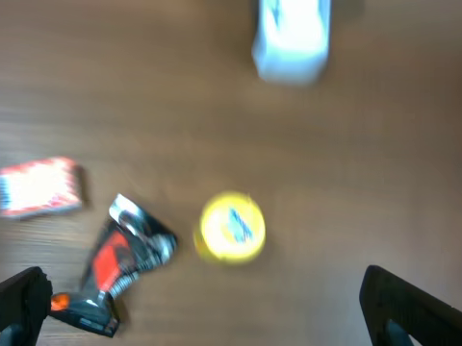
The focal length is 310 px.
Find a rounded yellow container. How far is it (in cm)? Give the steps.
Position in the image: (229, 235)
Opposite edges: (200, 227), (264, 227)
Apparent size = 264 - 200 = 64 px
Actual size ≈ 5.7 cm
Depth = focal length × actual size / apparent size = 310 × 5.7 / 64 = 27.6 cm
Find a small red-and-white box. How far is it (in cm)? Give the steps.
Position in the image: (37, 184)
Opposite edges: (33, 160), (41, 212)
Apparent size = √((41 - 33)² + (212 - 160)²) = 53 px
Actual size ≈ 5.7 cm
Depth = focal length × actual size / apparent size = 310 × 5.7 / 53 = 33.3 cm
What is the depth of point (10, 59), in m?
0.396
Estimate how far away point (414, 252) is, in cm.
40.3
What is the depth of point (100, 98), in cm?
39.8
